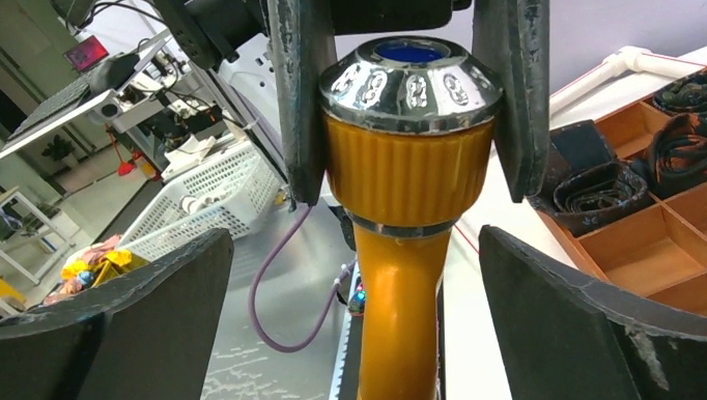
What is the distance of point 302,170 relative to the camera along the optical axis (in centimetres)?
9.6

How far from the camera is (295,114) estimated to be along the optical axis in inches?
3.67

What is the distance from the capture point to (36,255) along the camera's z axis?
415.3 centimetres

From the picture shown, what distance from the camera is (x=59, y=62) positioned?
4.55 m

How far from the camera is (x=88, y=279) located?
274.3cm

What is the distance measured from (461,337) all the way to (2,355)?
1.480ft

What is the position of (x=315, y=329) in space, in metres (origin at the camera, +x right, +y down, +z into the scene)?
(-0.048, 0.166, 0.584)

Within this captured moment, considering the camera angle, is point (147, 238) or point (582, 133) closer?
point (582, 133)

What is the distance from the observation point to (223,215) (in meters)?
0.86

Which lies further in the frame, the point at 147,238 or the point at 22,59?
the point at 22,59

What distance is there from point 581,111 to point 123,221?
4.20 meters

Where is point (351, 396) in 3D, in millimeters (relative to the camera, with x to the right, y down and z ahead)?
(-1, 204, 473)

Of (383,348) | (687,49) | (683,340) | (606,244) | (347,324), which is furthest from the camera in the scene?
(687,49)

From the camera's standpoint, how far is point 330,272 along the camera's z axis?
0.66 metres

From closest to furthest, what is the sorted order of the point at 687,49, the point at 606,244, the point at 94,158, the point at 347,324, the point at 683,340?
1. the point at 683,340
2. the point at 606,244
3. the point at 347,324
4. the point at 687,49
5. the point at 94,158

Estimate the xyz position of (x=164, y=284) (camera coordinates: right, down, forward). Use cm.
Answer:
(-4.2, 1.8, 9.9)

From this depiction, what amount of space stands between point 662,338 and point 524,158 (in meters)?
0.04

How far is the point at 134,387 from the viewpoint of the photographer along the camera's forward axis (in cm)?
8.7

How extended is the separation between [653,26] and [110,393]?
805 millimetres

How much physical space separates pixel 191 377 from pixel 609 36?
2.486ft

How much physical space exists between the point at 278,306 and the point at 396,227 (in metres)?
0.59

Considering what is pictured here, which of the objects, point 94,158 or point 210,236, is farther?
point 94,158

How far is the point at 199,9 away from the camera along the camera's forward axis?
421 mm
